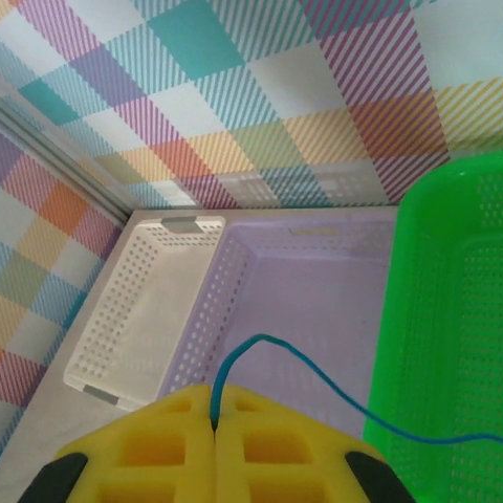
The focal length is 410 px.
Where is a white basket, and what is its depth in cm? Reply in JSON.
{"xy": [123, 355], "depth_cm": 69.8}
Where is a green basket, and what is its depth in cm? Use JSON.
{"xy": [469, 256], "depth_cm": 45.4}
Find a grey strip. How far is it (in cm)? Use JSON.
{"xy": [94, 392], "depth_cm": 57.4}
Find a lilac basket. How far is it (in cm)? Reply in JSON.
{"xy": [294, 278], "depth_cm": 57.8}
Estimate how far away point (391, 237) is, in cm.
47.5
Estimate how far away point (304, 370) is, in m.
0.50
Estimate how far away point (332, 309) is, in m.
0.52
